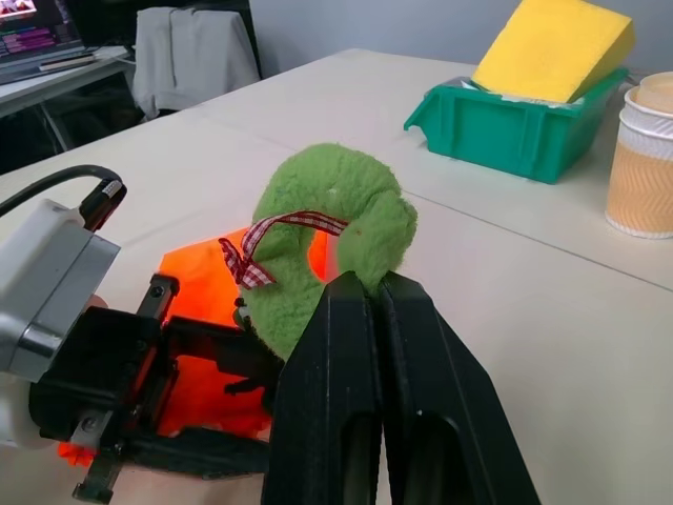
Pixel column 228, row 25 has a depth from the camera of 103.8 centimeters.
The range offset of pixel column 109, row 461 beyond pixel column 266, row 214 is 3.2 centimeters.
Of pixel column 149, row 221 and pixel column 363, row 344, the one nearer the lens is pixel column 363, row 344.
